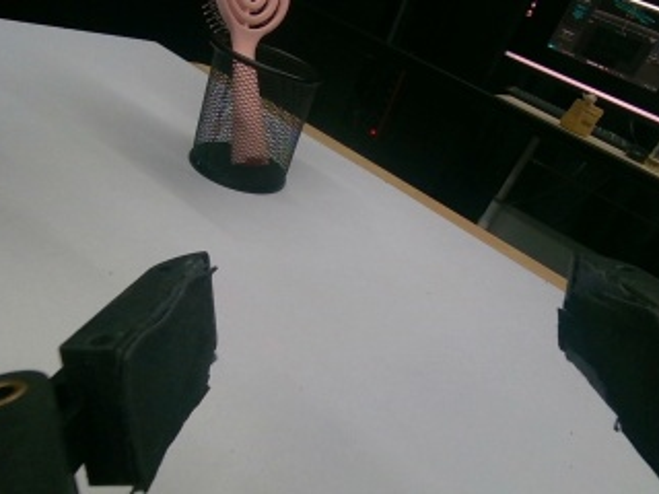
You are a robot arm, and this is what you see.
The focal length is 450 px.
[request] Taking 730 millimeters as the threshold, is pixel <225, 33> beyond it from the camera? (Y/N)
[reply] N
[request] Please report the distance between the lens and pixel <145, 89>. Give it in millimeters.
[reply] roughly 471 millimeters
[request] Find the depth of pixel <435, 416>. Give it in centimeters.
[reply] roughly 23 centimeters
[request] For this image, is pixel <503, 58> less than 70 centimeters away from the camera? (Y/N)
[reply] N
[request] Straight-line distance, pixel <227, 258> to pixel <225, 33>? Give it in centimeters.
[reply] roughly 21 centimeters
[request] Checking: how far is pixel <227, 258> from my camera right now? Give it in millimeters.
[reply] roughly 281 millimeters
